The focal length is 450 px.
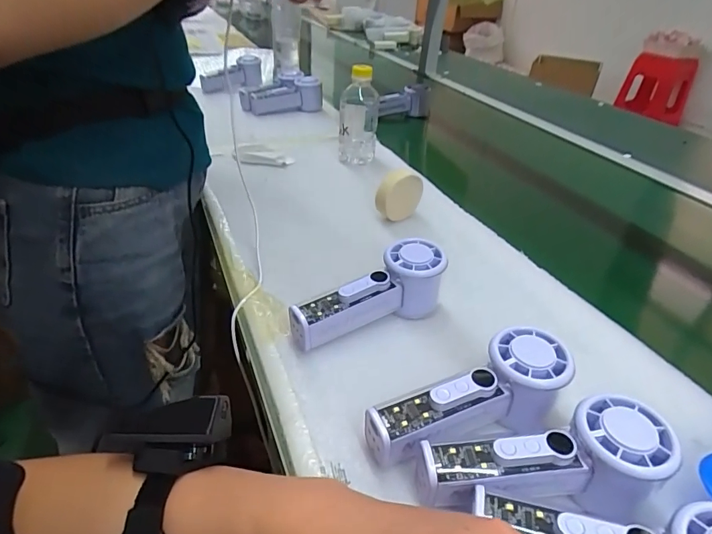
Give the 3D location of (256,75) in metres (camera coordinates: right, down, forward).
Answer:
(-0.245, -0.472, 1.098)

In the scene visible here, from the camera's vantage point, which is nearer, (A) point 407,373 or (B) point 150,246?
(A) point 407,373

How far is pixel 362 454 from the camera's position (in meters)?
0.309

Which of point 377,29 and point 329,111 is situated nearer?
point 329,111

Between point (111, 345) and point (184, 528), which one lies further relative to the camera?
point (111, 345)

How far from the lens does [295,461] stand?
302mm

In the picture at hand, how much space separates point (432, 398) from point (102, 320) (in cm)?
36.7

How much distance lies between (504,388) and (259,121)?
0.794 metres

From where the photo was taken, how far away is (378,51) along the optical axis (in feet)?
5.019

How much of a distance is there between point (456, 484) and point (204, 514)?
14.5cm

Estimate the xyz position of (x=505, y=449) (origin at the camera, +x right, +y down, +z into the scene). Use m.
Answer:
(0.090, 0.110, 0.268)

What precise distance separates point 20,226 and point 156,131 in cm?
15.3

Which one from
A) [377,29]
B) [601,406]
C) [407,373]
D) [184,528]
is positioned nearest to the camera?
[184,528]

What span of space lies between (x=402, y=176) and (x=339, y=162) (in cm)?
23.5

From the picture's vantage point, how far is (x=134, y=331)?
19.75 inches

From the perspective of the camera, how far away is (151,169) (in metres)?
0.458

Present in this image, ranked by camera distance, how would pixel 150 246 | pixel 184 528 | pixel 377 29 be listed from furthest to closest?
pixel 377 29 > pixel 150 246 > pixel 184 528

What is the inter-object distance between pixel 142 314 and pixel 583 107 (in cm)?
119.3

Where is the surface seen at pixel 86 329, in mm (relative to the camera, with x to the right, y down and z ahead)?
(-285, 65, 470)

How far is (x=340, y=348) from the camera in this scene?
38.6cm

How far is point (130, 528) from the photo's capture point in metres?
0.254

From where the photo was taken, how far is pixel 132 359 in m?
0.519

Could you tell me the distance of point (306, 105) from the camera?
0.926m
